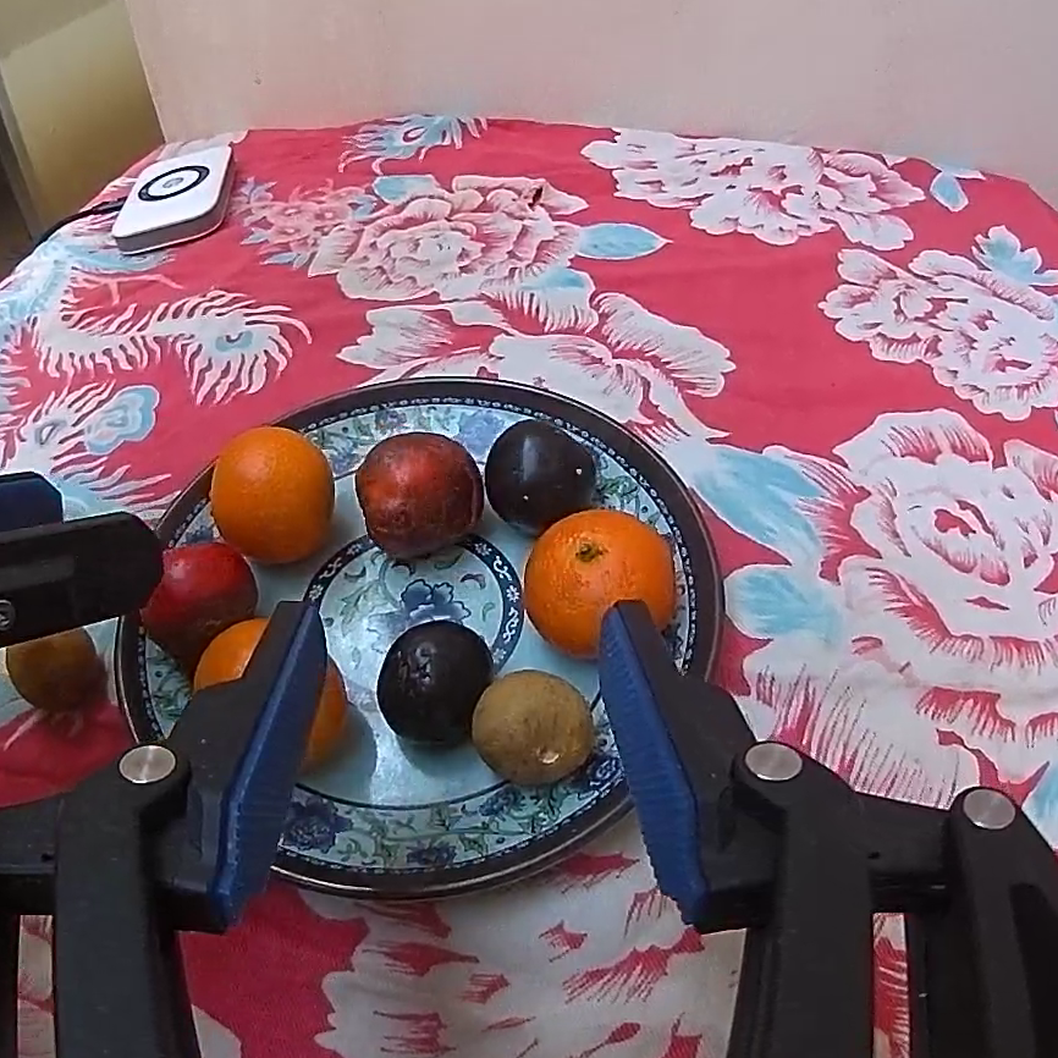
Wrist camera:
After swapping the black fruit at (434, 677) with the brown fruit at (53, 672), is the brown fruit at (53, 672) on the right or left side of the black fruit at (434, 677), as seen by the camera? right
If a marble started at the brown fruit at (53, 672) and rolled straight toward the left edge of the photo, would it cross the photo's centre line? no
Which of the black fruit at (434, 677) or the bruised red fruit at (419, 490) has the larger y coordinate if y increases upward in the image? the bruised red fruit
